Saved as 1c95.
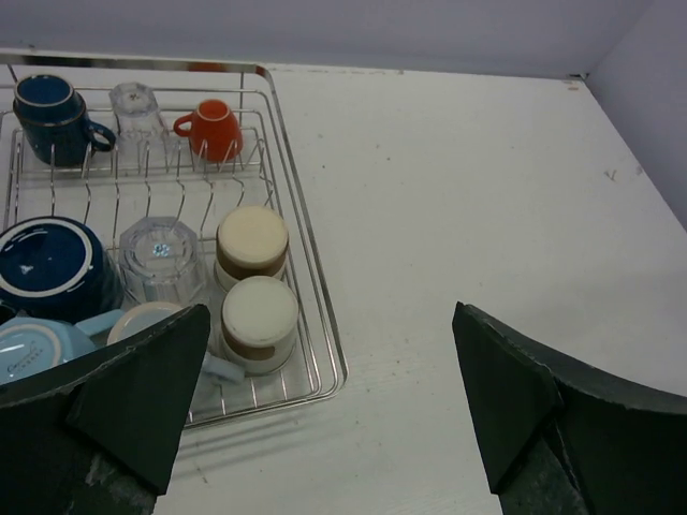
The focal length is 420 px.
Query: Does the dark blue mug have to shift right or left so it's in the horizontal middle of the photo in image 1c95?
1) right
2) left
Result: 1) right
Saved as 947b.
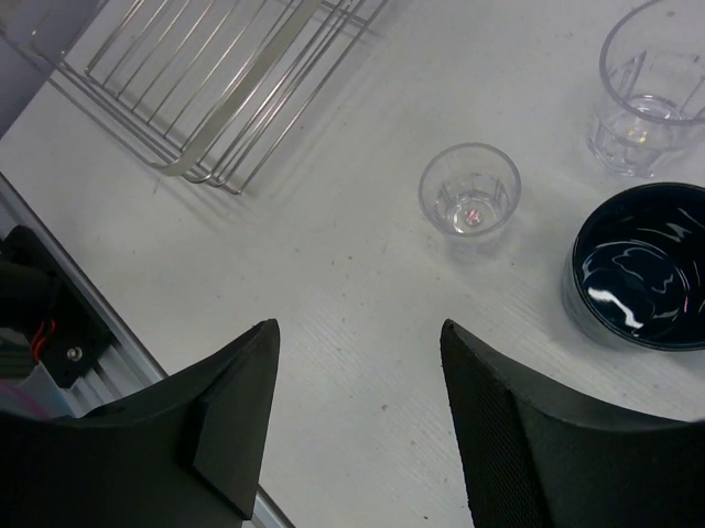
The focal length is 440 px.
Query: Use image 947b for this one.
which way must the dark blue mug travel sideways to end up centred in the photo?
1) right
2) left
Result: 2) left
